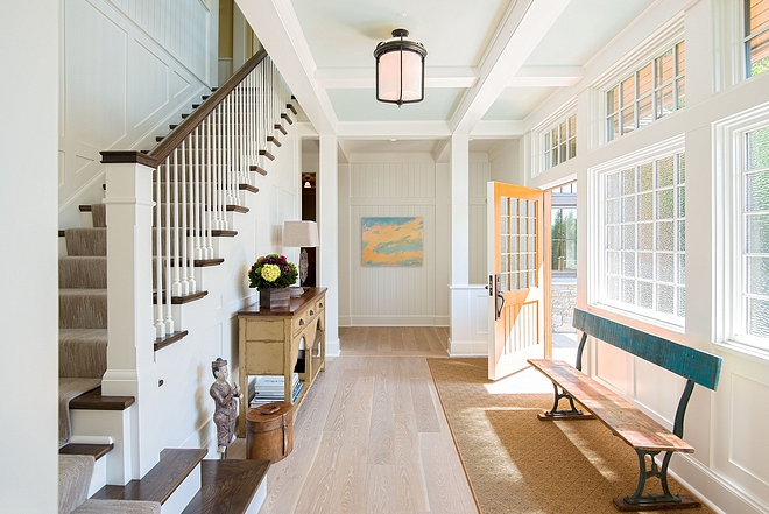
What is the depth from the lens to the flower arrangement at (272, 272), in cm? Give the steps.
Edges: (247, 272), (298, 272)
Actual size across the view ≈ 39.8 cm
Size in the image = 298 - 247 = 51 px
Focal length ≈ 420 px
Distance from the camera = focal length * actual size / size in the image = 420 * 39.8 / 51 = 327.8 cm
